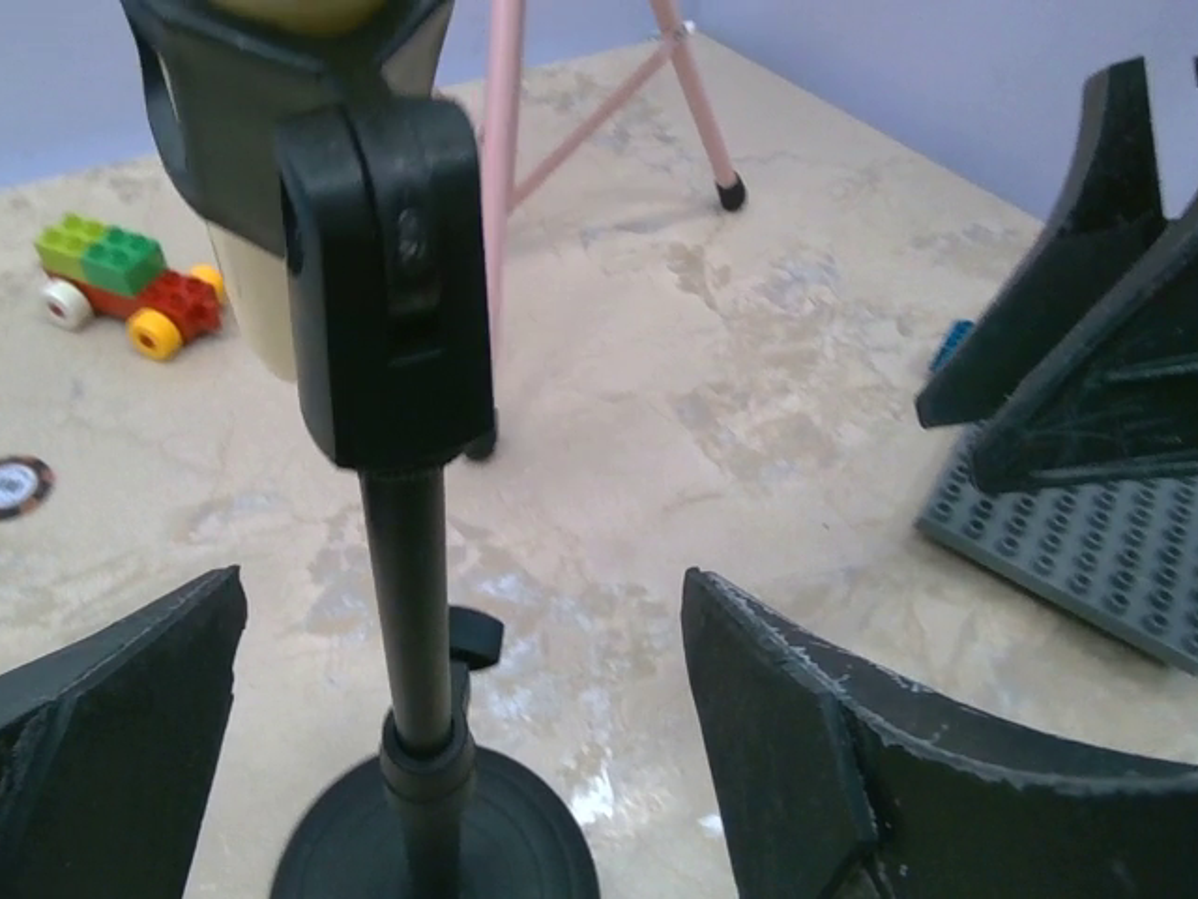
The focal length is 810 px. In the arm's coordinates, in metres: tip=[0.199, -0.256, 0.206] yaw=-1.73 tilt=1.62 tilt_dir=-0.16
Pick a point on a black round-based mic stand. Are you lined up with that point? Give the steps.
Black round-based mic stand: pixel (440, 825)
Going straight down, the gripper lands at: (461, 705)
Offset right in the picture: about -0.004 m
Offset up in the picture: about -0.013 m
Picture right, in the arm's axes = (cos(yaw), sin(yaw)) = (cos(-1.73), sin(-1.73)) = (-0.159, -0.987)
Picture up, in the arm's axes = (-sin(yaw), cos(yaw)) = (0.987, -0.159)
Move = offset right * picture right + offset up * picture up = -0.004 * (-0.159, -0.987) + (-0.013) * (0.987, -0.159) = (-0.012, 0.006) m
New position = tip + move = (0.199, -0.256) + (-0.012, 0.006) = (0.187, -0.250) m
Length of the move = sqrt((-0.012)^2 + 0.006^2) = 0.013 m
Lined up (within 0.02 m)? 0.013 < 0.02, so yes
